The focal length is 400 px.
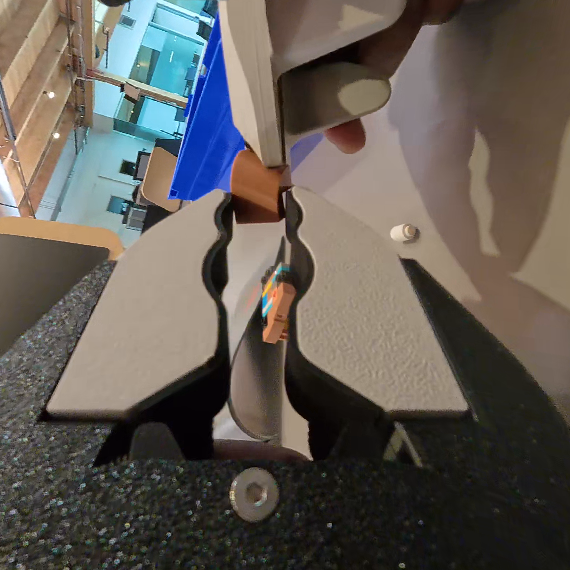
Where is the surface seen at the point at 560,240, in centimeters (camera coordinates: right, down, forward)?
(8.4, -1.5, 12.8)

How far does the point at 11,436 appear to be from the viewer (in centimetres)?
6.2

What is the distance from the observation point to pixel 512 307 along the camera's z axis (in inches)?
5.56

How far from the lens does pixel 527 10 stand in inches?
5.92

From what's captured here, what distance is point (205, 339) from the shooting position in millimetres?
77

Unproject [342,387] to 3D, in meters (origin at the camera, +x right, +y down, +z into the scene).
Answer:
(0.009, 0.016, 0.071)

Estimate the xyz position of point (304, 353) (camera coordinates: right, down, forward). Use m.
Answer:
(0.003, 0.011, 0.075)

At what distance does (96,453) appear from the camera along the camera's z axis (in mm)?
61

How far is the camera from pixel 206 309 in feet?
0.27

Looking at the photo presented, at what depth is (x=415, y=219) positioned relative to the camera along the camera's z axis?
19.4cm

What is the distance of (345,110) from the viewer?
0.510ft

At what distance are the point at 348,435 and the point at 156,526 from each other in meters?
0.03

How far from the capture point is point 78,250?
614 millimetres
